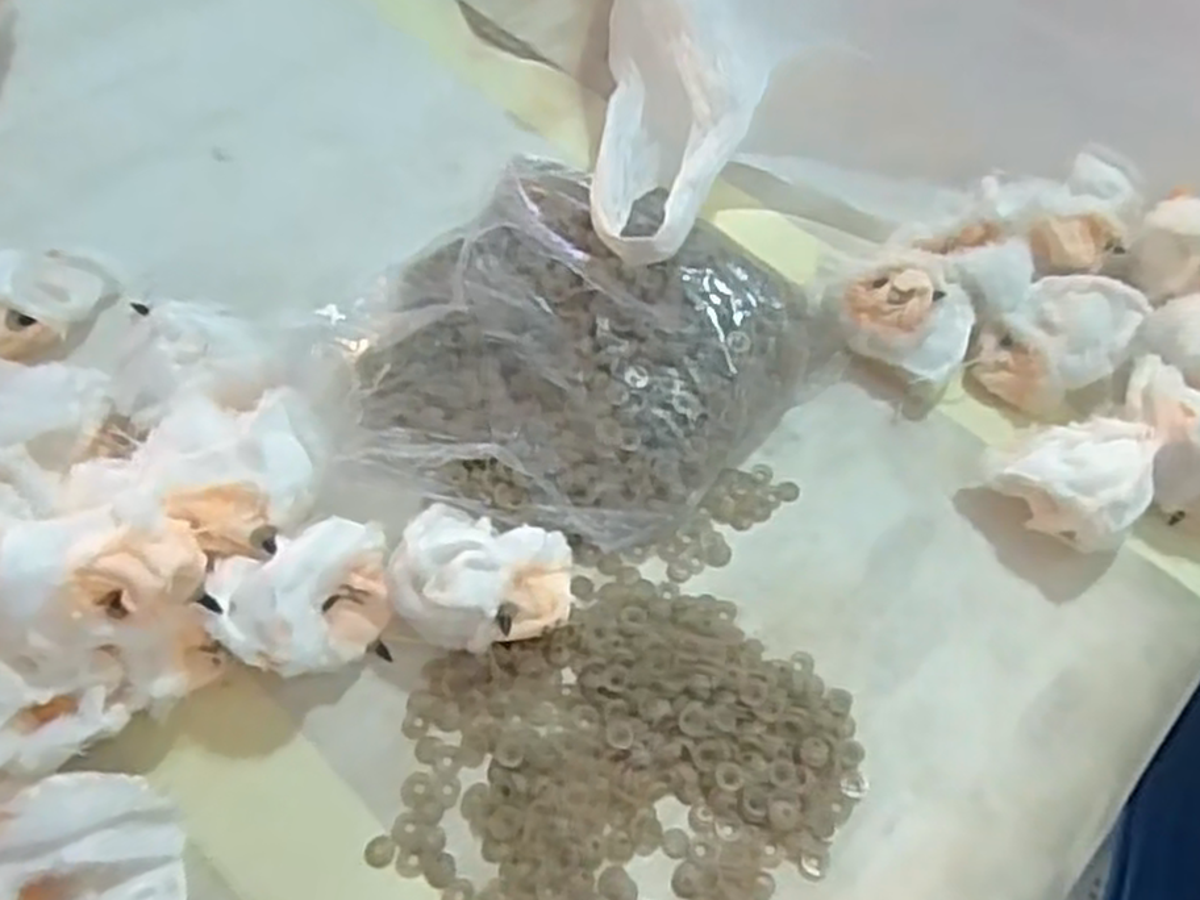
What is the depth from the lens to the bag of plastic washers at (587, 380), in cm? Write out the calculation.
Opposite edges: (402, 271), (760, 444)
Physical size across the line of sight ≈ 15.3 cm
Apparent size = √((760 - 402)² + (444 - 271)²) = 398 px
Focal length ≈ 1030 px
Depth = focal length × physical size / apparent size = 1030 × 15.3 / 398 = 39.6 cm
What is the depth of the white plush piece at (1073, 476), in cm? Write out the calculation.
Opposite edges: (986, 482), (1153, 482)
Physical size across the line of sight ≈ 6.2 cm
Apparent size = 1153 - 986 = 167 px
Depth = focal length × physical size / apparent size = 1030 × 6.2 / 167 = 38.2 cm
